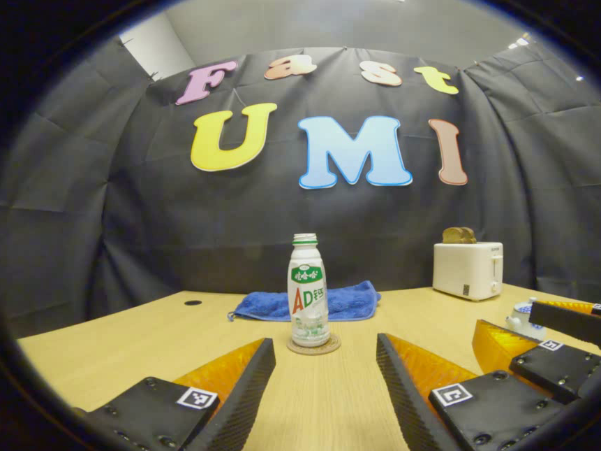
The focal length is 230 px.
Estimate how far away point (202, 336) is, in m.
0.38
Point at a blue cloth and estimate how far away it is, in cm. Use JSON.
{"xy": [339, 303], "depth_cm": 53.8}
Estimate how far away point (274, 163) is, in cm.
68.3
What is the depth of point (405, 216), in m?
0.71
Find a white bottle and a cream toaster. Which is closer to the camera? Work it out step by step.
White bottle: at (309, 291), depth ~ 33.9 cm
Cream toaster: at (469, 268), depth ~ 52.6 cm
Compare the depths: 33.9 < 52.6
Answer: white bottle
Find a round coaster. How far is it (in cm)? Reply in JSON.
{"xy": [319, 350], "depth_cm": 33.6}
